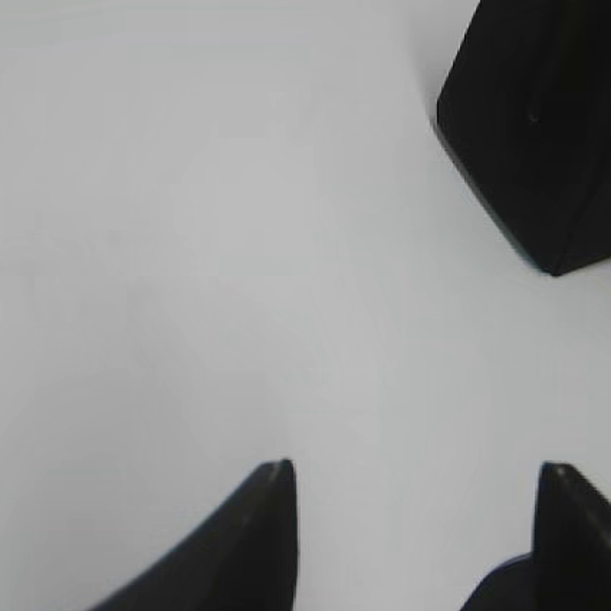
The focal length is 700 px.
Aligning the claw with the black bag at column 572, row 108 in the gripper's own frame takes 7.3 cm to the right and 5.2 cm up.
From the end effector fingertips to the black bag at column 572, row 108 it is 25.6 cm.
